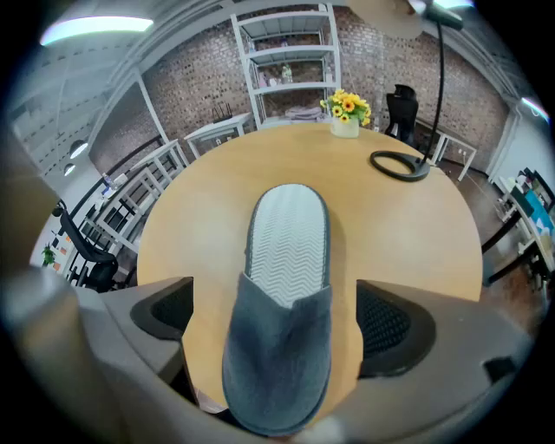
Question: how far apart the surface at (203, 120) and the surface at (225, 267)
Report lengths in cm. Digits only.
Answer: 302.7

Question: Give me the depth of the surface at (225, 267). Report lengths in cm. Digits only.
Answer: 18.5

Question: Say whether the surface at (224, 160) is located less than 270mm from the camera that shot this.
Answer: No.

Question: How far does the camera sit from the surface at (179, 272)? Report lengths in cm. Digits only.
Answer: 18.7

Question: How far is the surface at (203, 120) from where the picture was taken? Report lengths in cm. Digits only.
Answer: 201.5

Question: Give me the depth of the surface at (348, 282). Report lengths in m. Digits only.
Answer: 0.144

